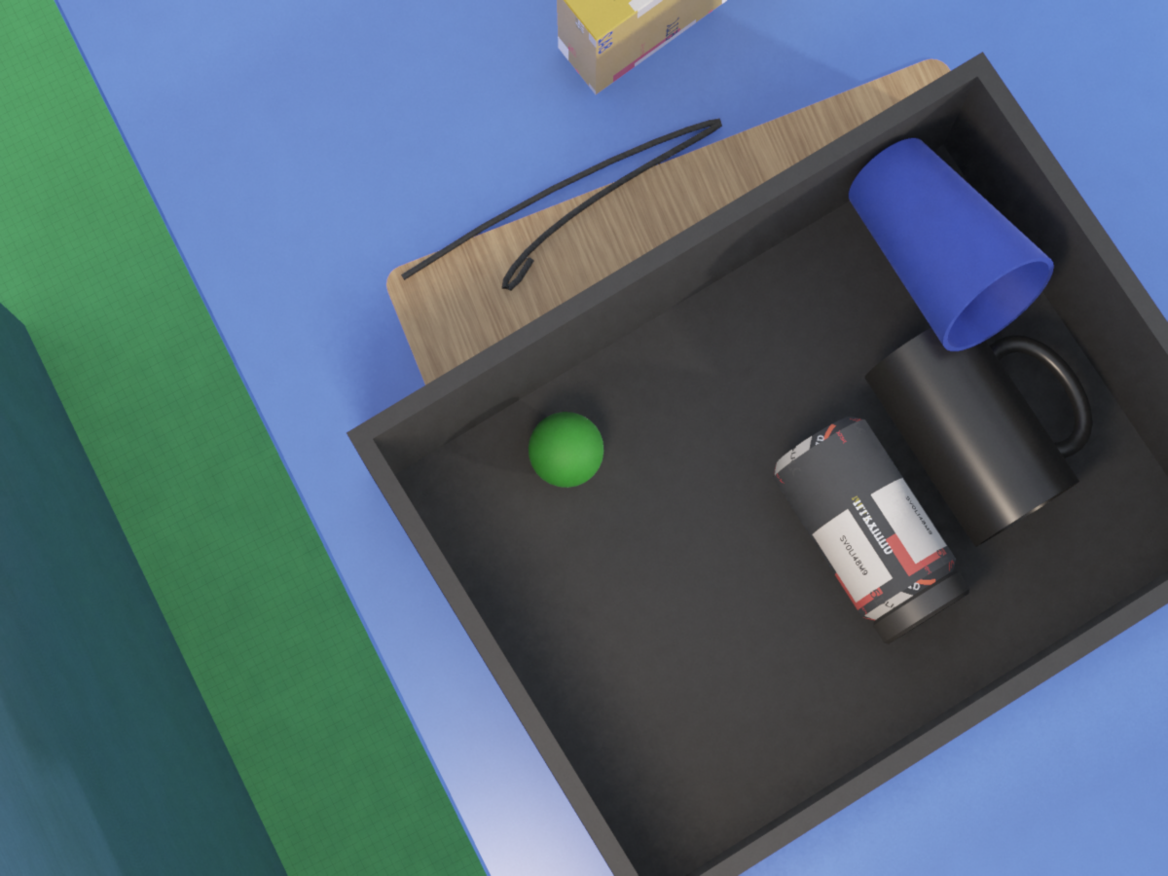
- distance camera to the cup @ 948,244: 1.16 m
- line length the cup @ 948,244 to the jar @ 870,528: 0.16 m
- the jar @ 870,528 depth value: 1.20 m
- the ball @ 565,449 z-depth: 1.22 m
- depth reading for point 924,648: 1.24 m
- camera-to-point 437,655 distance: 1.25 m
